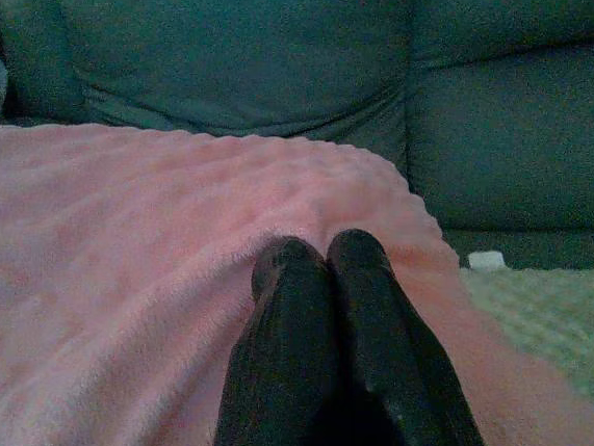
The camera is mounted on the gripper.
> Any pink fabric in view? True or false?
True.
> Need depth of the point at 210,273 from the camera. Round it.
Roughly 10 cm from the viewpoint.
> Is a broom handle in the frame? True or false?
False.
